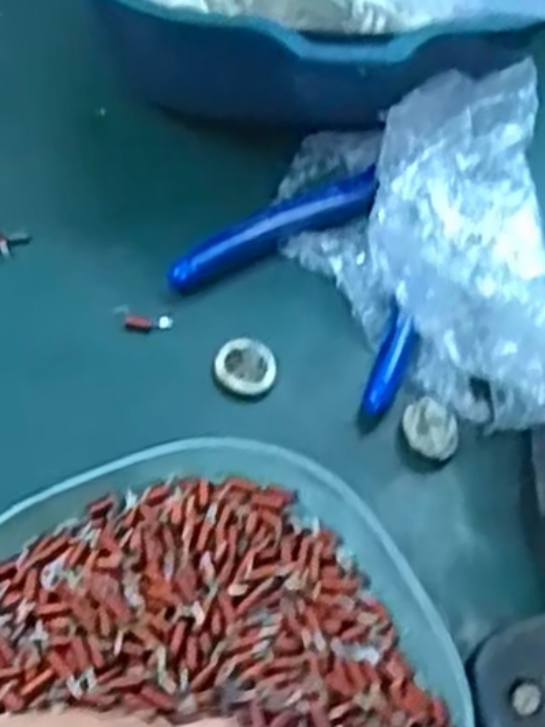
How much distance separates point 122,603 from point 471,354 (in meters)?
0.134

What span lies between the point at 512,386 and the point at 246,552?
9.9cm

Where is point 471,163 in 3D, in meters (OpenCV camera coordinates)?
(0.071, -0.071, 0.388)

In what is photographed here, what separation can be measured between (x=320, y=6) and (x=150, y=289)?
122 millimetres

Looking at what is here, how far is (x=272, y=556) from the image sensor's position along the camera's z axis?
315 millimetres

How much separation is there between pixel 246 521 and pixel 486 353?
9.3 centimetres

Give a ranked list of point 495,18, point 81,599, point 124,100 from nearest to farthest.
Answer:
point 81,599 → point 495,18 → point 124,100

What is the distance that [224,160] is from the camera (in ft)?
1.380

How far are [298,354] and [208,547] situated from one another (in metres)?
0.090

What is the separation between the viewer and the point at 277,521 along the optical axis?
0.323 meters

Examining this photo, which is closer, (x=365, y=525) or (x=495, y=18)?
(x=365, y=525)

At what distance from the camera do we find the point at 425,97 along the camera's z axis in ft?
1.265

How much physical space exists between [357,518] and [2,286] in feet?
0.513

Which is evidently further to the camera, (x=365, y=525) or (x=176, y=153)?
(x=176, y=153)

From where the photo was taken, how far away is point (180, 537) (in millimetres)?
312

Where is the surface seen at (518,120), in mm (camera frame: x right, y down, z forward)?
(91, -90, 408)

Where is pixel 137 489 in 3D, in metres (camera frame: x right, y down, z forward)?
(-0.040, 0.037, 0.320)

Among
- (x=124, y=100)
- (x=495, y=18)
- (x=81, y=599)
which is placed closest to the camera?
(x=81, y=599)

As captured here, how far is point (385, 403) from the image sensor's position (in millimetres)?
366

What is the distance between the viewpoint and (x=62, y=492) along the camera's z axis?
1.023 ft

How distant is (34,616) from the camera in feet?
0.974

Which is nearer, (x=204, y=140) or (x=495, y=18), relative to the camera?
(x=495, y=18)

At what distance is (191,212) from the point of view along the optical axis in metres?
0.399
